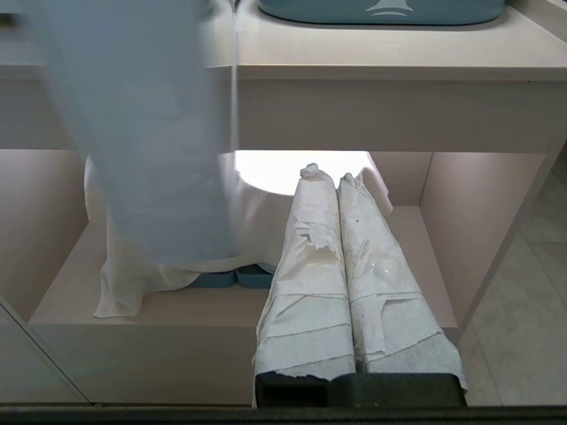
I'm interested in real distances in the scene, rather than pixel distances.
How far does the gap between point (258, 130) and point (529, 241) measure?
1338 millimetres

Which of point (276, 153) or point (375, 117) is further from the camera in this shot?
point (276, 153)

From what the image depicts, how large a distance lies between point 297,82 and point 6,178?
586 millimetres

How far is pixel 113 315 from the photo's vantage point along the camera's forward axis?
29.70 inches

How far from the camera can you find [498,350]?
1.086 m

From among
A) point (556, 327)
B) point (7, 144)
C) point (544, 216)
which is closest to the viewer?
point (7, 144)

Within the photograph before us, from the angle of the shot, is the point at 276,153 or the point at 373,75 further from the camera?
the point at 276,153

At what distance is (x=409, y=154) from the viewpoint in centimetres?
87.3

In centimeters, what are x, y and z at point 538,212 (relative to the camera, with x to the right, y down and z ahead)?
(101.6, -0.1, 147.1)

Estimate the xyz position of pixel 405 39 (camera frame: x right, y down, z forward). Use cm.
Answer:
(14.1, -19.9, 43.5)

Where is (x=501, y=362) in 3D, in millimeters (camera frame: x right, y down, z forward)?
(624, 431, 1061)

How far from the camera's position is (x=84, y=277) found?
0.822 m

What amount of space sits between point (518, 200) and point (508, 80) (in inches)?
7.62

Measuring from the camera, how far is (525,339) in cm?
110.7

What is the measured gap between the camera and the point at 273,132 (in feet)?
1.449

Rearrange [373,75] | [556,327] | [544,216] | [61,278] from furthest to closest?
[544,216] → [556,327] → [61,278] → [373,75]

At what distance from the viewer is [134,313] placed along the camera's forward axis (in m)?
0.752

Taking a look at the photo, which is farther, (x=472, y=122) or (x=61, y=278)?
(x=61, y=278)

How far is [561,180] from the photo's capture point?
1.603 m

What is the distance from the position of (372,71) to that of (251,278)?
1.638 ft

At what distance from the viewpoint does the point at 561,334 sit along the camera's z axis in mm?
1117

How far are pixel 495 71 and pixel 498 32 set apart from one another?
11.4 cm

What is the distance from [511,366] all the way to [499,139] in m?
0.901
